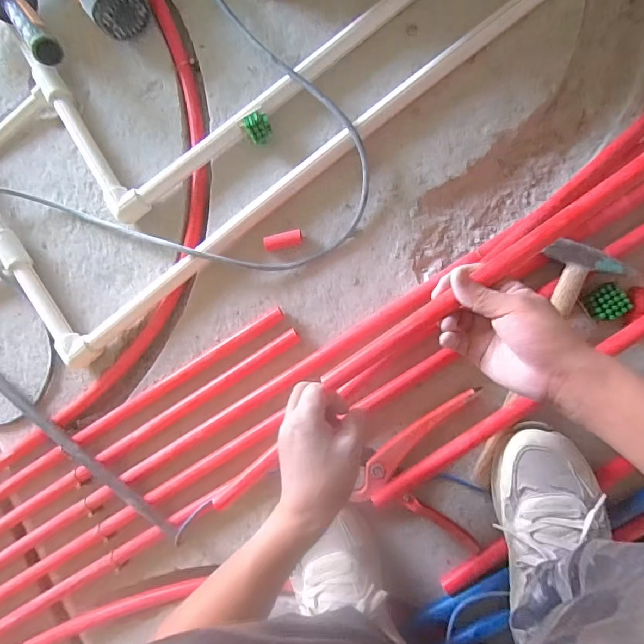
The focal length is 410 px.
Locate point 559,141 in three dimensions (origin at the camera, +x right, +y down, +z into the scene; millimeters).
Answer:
(316, -241, 548)

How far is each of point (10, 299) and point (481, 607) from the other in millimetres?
793

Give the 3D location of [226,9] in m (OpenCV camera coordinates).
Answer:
(-0.137, -0.449, 0.591)

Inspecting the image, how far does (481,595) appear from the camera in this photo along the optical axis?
0.49 m

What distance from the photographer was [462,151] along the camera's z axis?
21.35 inches

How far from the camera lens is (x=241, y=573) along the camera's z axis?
34.5 centimetres

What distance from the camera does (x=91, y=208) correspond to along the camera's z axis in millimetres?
631

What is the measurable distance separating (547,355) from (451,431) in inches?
8.61

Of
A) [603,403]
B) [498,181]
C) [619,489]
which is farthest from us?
[498,181]

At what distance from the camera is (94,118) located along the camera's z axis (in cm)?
63.6

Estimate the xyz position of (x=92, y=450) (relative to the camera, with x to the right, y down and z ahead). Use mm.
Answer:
(-333, 187, 598)

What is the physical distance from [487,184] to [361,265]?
0.659 feet

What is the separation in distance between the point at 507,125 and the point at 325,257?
29.0cm

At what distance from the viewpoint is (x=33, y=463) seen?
23.95 inches

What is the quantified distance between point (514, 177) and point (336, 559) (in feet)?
1.76

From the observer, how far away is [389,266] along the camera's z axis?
1.806 ft

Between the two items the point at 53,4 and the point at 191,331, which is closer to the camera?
the point at 191,331

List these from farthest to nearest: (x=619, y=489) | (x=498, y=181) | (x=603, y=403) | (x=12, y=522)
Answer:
(x=12, y=522)
(x=498, y=181)
(x=619, y=489)
(x=603, y=403)

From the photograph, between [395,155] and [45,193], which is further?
[45,193]

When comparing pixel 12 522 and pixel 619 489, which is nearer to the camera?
pixel 619 489

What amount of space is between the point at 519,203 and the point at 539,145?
8.2cm

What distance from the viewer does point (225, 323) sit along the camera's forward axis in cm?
58.4

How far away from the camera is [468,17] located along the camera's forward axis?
54.1cm
